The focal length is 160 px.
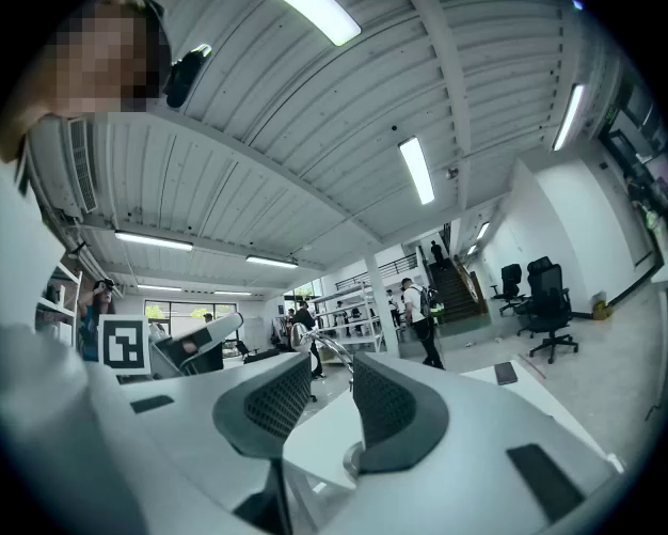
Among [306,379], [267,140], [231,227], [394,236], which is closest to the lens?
[306,379]

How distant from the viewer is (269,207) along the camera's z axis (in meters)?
2.51

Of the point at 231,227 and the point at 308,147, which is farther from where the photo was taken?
the point at 231,227

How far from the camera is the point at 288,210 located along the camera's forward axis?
2.68 metres

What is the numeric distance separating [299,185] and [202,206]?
1616 millimetres

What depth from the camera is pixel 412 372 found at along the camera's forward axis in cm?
7.1

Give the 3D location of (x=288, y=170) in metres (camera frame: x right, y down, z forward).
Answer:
(-0.601, -1.309, 1.948)

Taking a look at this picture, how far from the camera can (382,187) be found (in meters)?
2.56

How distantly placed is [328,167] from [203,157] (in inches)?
63.23

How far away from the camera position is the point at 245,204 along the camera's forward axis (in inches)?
90.81

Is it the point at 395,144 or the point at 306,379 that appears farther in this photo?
the point at 395,144

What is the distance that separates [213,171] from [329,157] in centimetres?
151.4

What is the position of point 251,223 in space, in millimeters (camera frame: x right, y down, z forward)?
(-1526, -820, 2748)

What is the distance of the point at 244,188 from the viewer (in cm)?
202.8

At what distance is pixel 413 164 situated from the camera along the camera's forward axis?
1784mm

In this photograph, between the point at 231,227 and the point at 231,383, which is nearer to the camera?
the point at 231,383

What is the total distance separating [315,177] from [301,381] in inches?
98.57

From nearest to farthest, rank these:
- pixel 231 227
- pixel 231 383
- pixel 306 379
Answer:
pixel 231 383 → pixel 306 379 → pixel 231 227

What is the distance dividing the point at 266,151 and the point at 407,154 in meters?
1.67

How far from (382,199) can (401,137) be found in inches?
46.49

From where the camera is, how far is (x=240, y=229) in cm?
281.3

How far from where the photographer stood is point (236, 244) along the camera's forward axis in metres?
3.20

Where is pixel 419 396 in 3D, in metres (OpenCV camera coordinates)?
(0.037, 0.054, 0.053)
